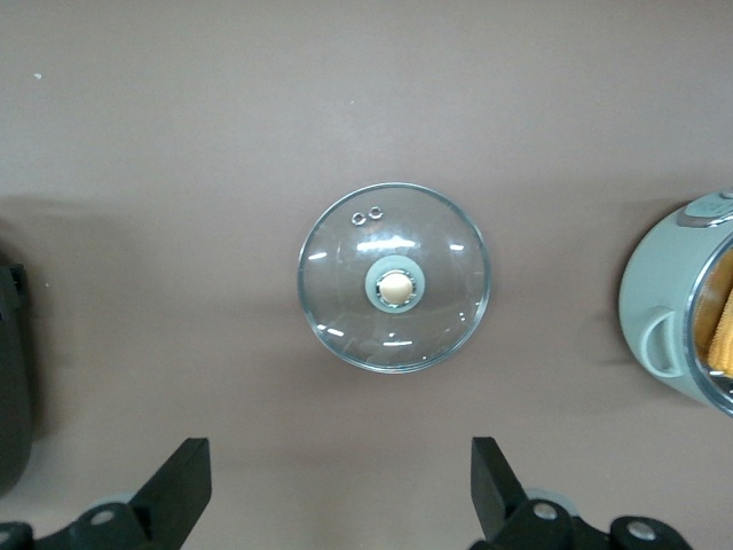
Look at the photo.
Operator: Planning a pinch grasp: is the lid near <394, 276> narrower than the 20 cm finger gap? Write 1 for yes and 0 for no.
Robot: 0
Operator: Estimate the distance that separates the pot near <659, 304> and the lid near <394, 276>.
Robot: About 0.287 m
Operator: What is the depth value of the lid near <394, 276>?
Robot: About 0.535 m
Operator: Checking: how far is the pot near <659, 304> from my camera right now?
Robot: About 0.467 m
